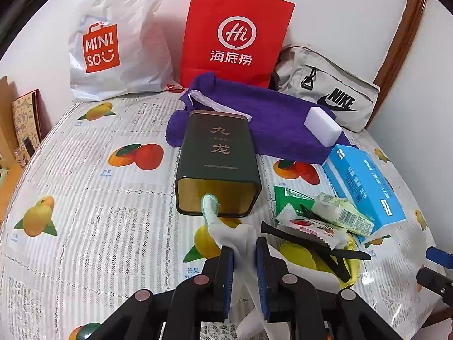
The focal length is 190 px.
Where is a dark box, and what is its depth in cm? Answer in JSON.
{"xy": [218, 163], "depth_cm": 17.5}
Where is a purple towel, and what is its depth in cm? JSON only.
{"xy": [284, 138], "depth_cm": 28.4}
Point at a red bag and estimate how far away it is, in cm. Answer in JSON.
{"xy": [235, 31], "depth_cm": 30.5}
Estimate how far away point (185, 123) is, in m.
0.243
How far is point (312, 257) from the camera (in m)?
0.184
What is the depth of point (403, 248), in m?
0.254
